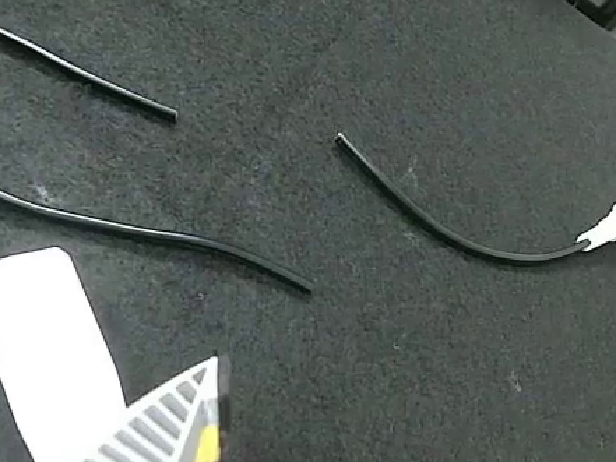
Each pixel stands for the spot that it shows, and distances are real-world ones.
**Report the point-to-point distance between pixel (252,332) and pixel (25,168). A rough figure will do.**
83 millimetres

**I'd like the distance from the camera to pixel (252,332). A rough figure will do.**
190 millimetres

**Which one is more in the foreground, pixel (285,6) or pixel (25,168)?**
pixel (25,168)

